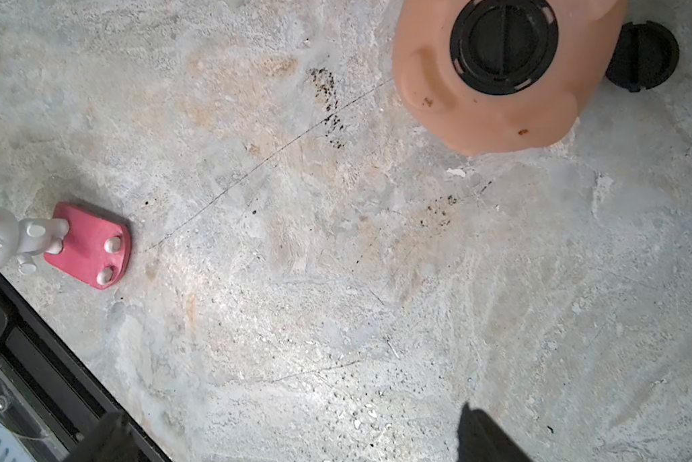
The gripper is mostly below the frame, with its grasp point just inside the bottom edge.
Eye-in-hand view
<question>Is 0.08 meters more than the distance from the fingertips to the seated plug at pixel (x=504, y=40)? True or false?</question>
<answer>false</answer>
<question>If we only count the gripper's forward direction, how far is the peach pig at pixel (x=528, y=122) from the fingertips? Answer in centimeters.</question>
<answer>About 12.8 centimeters.</answer>
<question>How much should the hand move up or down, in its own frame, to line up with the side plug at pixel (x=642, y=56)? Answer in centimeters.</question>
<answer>The up/down move of the end effector in its own frame that lines it up with the side plug at pixel (x=642, y=56) is 3.0 centimeters up.</answer>
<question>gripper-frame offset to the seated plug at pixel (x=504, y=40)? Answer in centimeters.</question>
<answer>You'd move 9.5 centimeters to the right, 4.9 centimeters up and 14.2 centimeters forward.</answer>
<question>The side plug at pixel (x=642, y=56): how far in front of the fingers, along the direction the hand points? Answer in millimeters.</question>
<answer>200 millimeters ahead.</answer>
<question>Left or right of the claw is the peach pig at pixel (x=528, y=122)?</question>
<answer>Pretty sure it's right.</answer>
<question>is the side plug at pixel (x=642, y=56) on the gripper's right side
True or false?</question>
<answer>true</answer>
